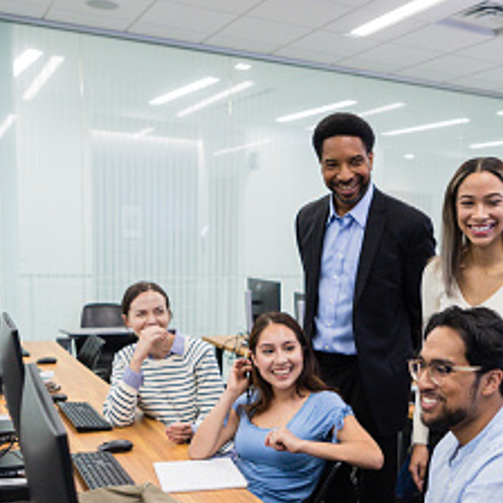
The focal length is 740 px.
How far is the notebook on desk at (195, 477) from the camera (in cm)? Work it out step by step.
Edges: (157, 478), (241, 472)
True span: about 24.5 cm
Span in the image = sqrt((241 - 157)^2 + (478 - 472)^2) = 84 px
Distance = focal length * true span / span in the image = 740 * 24.5 / 84 = 215.8 cm
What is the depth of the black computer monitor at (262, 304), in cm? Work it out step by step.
Edges: (248, 277), (248, 329)
True span: about 33.2 cm
Span in the image = 329 - 277 = 52 px
Distance = focal length * true span / span in the image = 740 * 33.2 / 52 = 472.5 cm
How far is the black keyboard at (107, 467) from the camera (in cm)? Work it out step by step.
Edges: (72, 455), (134, 483)
True span: about 19.4 cm
Span in the image = sqrt((134 - 72)^2 + (483 - 455)^2) = 68 px
Distance = focal length * true span / span in the image = 740 * 19.4 / 68 = 211.1 cm
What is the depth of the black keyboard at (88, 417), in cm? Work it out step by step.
Edges: (58, 403), (111, 429)
True span: about 22.1 cm
Span in the image = sqrt((111 - 58)^2 + (429 - 403)^2) = 59 px
Distance = focal length * true span / span in the image = 740 * 22.1 / 59 = 277.2 cm
